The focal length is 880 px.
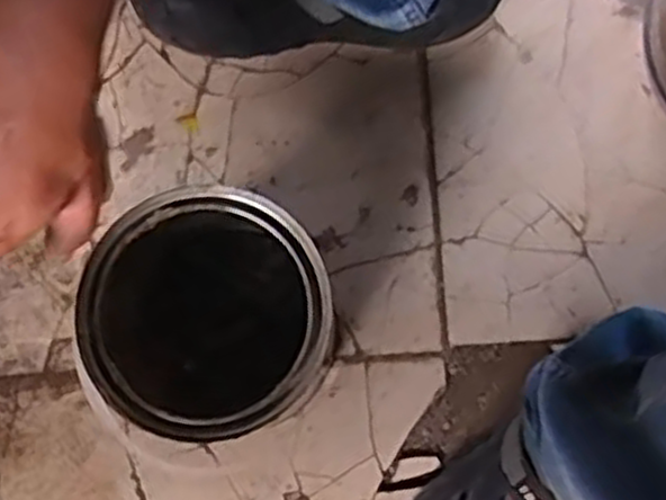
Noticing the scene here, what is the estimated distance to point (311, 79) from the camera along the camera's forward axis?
0.704m

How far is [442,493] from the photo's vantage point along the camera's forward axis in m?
0.625

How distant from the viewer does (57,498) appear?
2.153 ft

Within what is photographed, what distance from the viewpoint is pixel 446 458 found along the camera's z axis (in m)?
0.663

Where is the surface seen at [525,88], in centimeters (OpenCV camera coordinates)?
(15.1, -12.6, 69.2)

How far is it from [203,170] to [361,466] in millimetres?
260

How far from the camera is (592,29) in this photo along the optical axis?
27.45 inches

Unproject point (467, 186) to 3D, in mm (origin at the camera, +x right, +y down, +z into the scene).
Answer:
(104, -49, 683)

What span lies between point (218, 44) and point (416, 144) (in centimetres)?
17.4

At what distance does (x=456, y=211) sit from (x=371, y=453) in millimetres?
195

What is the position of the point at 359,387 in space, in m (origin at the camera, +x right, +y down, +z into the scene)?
(0.020, 0.104, 0.667)

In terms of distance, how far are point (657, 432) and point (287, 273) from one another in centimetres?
31.9

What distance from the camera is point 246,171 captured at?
2.275ft

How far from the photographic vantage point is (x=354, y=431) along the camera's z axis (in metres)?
0.664

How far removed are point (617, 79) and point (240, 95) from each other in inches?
11.67

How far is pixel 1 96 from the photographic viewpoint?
1.239 feet

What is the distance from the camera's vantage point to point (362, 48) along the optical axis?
69.9 cm

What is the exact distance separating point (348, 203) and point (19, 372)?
0.936ft
